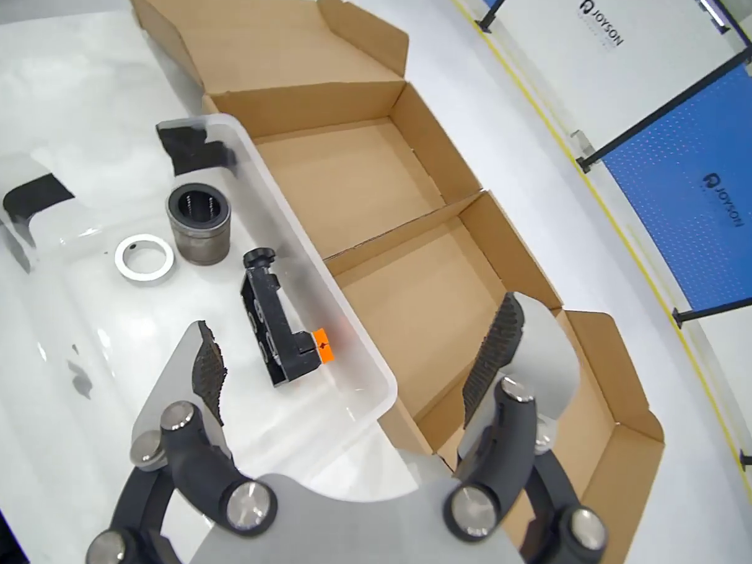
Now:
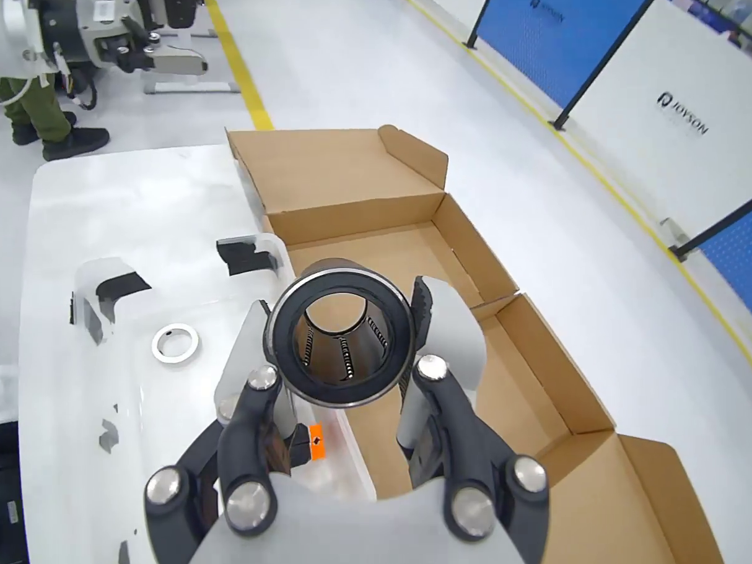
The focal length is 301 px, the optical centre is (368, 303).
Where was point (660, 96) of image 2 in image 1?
[582, 2]
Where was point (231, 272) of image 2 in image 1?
[177, 170]
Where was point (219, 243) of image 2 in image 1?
[161, 128]
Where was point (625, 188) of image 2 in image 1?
[543, 99]
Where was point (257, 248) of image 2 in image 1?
[209, 136]
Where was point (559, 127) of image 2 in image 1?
[485, 27]
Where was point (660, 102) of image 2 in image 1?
[582, 8]
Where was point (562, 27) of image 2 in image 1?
out of view
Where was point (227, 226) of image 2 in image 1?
[151, 117]
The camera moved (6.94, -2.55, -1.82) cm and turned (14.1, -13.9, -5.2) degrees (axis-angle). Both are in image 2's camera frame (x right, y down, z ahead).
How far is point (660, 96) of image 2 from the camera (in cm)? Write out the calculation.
Match in image 1: (582, 2)
Lens distortion: too large to triangulate
Depth by eye ≈ 182.3 cm
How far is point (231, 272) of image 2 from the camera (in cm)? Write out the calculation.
Match in image 1: (177, 170)
Lens distortion: small
Corrected for the turn = (177, 170) rotated by (-14.1, 13.9, 5.2) degrees = (284, 250)
Shift in x = 284 - 231 = 53 px
Pixels from centre = 284 - 368 = -84 px
Depth = (focal length × move right - pixels from centre × move ahead) / shift = (301 × 6.94 - (-84) × (-1.82)) / 53 = (2088.94 - 152.88) / 53 = 1936.06 / 53 = 36.5 cm
